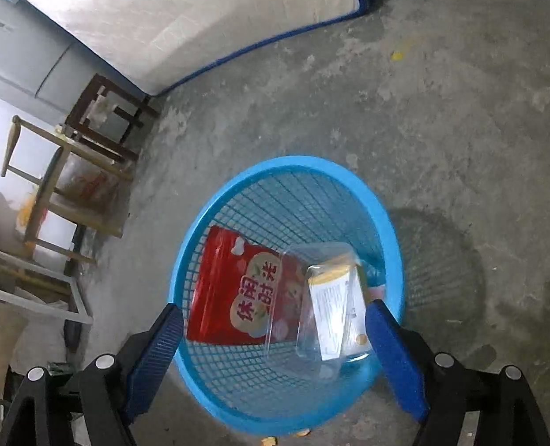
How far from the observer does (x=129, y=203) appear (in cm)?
108.1

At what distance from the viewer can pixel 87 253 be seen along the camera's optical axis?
1.32 meters

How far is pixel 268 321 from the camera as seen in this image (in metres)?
0.32

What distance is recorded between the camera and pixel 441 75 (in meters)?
0.41

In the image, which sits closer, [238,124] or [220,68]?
[238,124]

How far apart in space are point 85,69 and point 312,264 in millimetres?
1946

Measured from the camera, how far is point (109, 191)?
132.1cm

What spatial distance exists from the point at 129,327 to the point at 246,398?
2.342 ft

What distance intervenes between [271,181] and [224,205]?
60mm

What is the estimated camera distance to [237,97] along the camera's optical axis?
2.699 ft

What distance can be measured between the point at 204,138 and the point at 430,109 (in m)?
0.68

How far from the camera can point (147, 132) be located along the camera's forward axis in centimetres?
131.2

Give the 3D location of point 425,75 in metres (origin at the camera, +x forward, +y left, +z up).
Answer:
(0.432, -0.305, 0.305)

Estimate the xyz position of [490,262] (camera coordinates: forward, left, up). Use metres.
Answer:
(0.272, -0.285, -0.048)

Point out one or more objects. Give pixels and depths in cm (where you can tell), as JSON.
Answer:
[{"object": "red snack bag", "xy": [240, 292], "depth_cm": 30.2}, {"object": "grey fridge", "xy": [11, 60]}, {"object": "stool", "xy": [64, 154], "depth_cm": 88.2}]

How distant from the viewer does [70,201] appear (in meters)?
1.18

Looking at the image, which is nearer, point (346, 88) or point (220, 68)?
point (346, 88)

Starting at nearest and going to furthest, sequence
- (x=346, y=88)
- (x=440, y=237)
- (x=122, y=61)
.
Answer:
1. (x=440, y=237)
2. (x=346, y=88)
3. (x=122, y=61)
